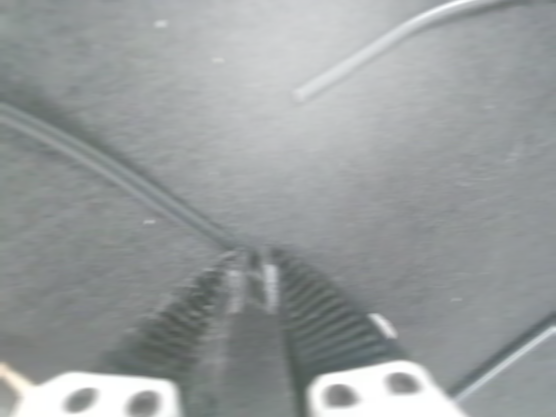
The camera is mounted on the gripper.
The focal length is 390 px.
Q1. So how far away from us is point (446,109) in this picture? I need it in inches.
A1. roughly 4.8 inches

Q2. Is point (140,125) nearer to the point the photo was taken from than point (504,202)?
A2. yes

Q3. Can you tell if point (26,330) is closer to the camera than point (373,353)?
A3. no

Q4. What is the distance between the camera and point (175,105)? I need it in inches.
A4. roughly 4.1 inches

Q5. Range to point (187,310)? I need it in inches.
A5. roughly 3.8 inches

